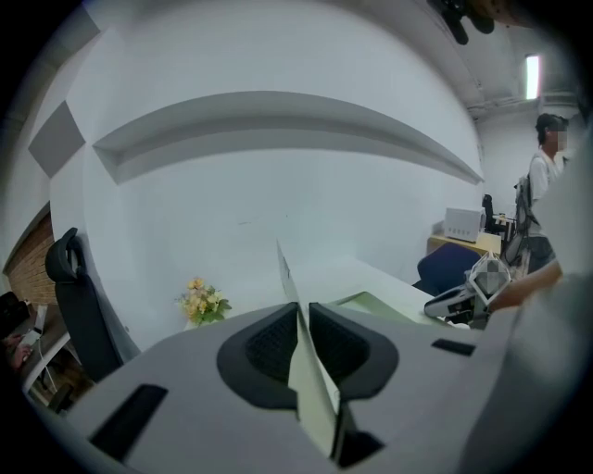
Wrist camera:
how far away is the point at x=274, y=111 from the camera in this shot Approx. 17.4 inches
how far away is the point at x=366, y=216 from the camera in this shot Approx. 27.8 inches
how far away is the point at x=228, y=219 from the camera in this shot Approx. 20.2 inches
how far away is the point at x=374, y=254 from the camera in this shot Approx. 30.6 inches
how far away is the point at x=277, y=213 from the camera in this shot Approx. 22.3 inches
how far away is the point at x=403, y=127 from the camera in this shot Approx. 21.3 inches
